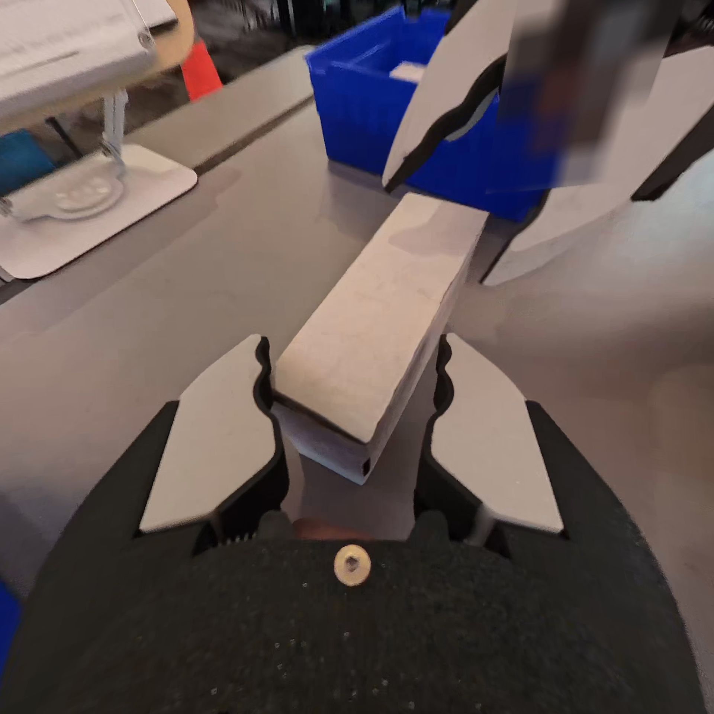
From the spot at pixel (x=495, y=459), how far is the spot at pixel (x=412, y=103) in mm? -> 144 mm
In this picture, how far from the camera is the spot at pixel (x=168, y=193) in mm? -> 366 mm
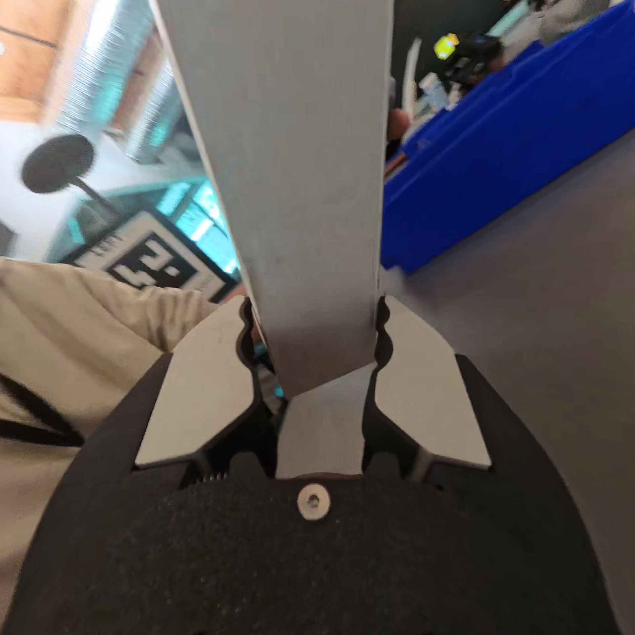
From the spot at pixel (x=202, y=207), how far is the spot at pixel (x=332, y=417) in mm? -> 4688 mm
In this picture, how far from the camera is the spot at pixel (x=109, y=247) in mm? -> 621 mm
